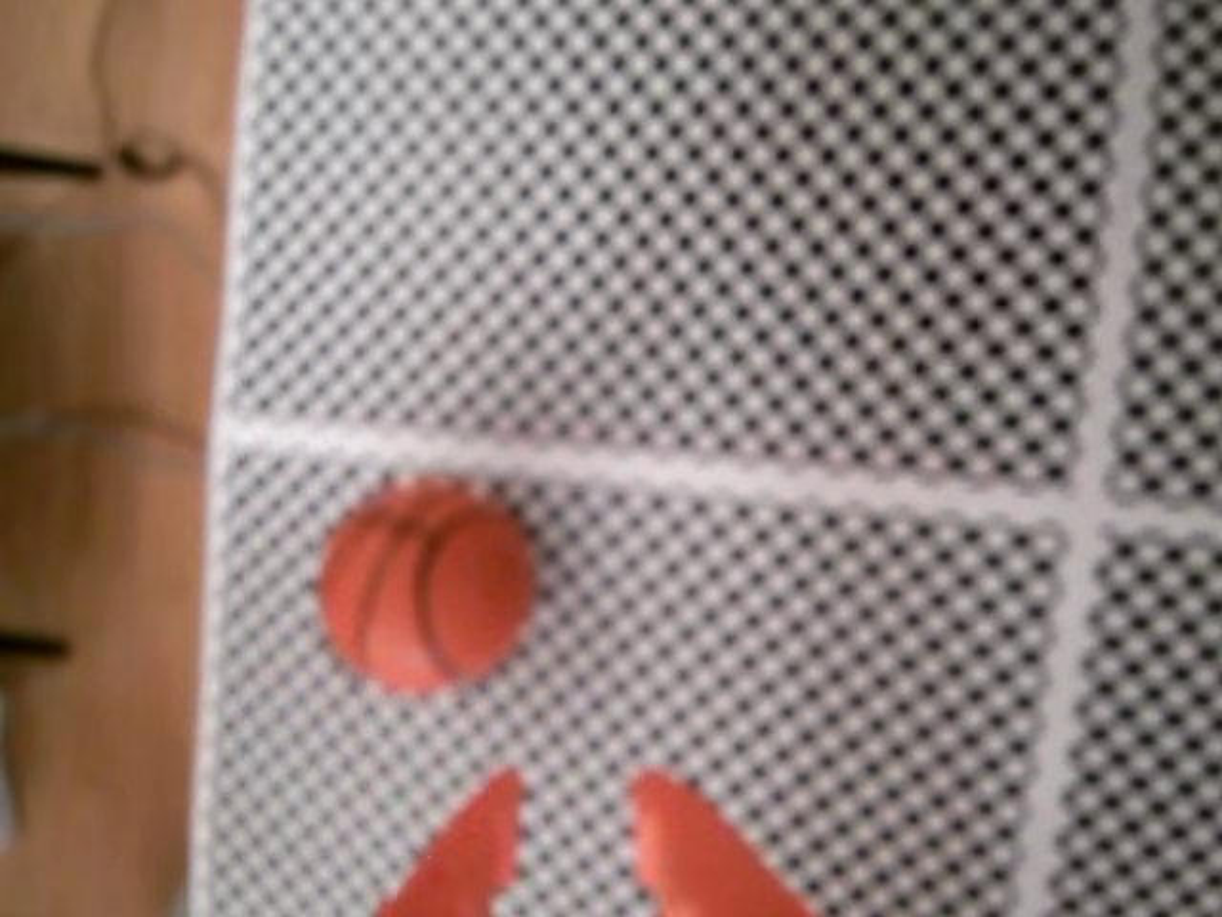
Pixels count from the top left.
**What gripper opening do I need for the basketball? Answer in a sentence.**
A grasp on the basketball requires a jaw opening of about 52 millimeters.

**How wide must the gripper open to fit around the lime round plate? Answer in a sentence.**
This image doesn't seem to have a lime round plate in it.

